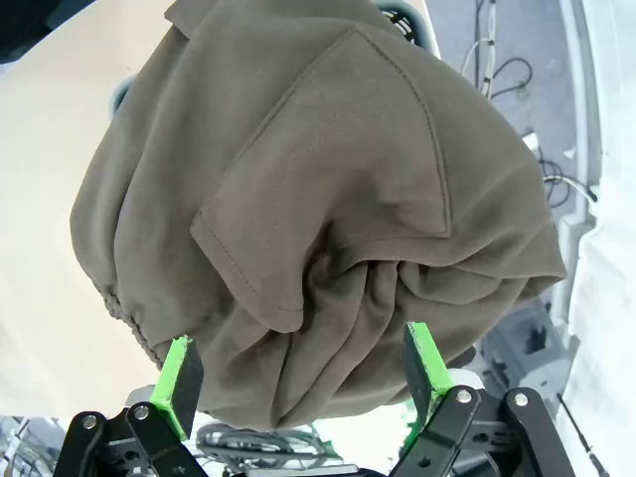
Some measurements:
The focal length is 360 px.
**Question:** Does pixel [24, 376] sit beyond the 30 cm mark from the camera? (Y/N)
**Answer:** Y

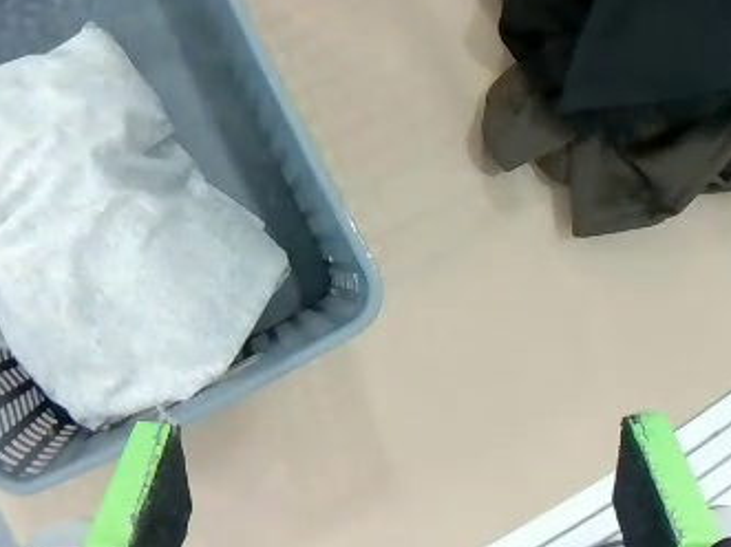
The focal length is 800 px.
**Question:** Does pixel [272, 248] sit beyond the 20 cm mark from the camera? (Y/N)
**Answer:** Y

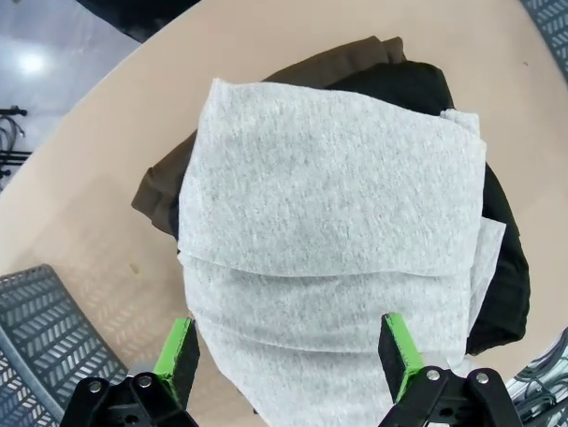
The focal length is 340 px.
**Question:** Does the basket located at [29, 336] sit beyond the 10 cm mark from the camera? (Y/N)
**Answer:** Y

